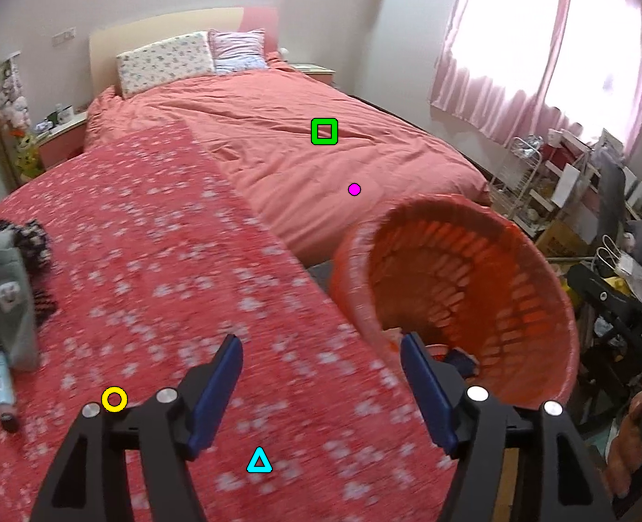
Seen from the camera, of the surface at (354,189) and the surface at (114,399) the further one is the surface at (354,189).
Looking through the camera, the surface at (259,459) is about 113 millimetres away.
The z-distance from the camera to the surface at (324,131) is 997 millimetres.
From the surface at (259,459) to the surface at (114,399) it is 91 millimetres.
